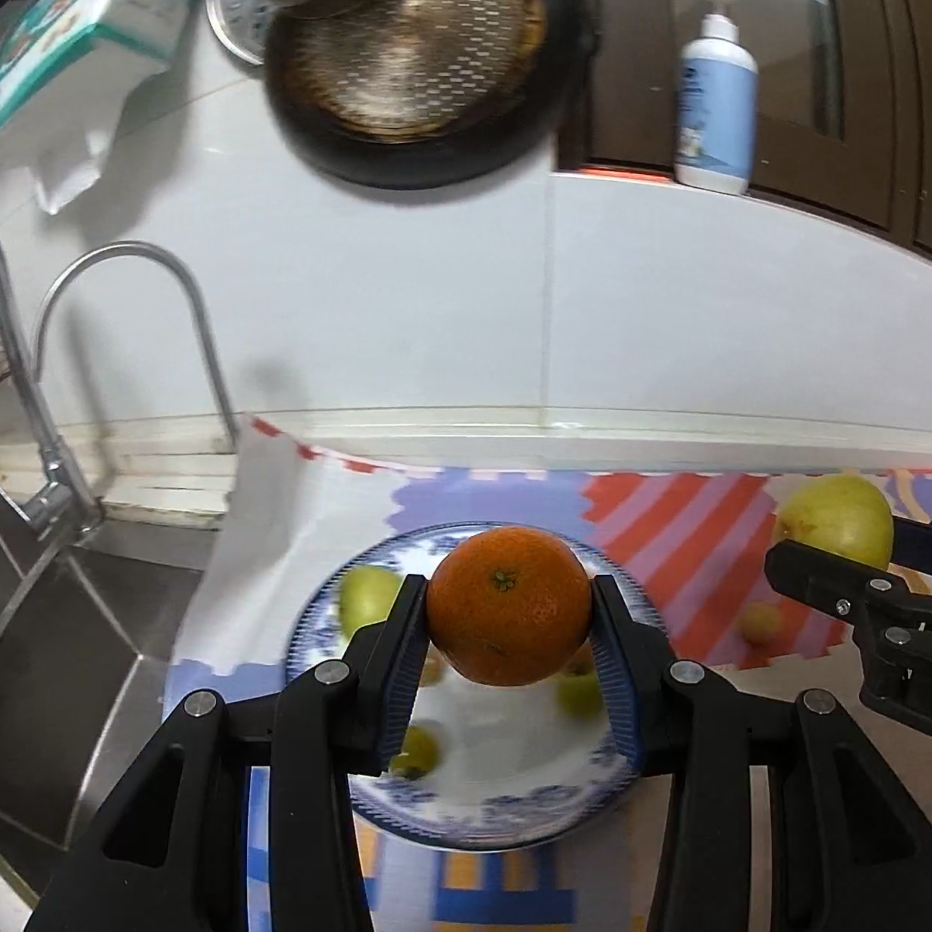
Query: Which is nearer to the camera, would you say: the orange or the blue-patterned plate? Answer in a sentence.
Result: From the camera's viewpoint, the closer of the orange and the blue-patterned plate is the orange.
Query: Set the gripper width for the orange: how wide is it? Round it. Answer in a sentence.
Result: The span of the orange from edge to edge is 4cm.
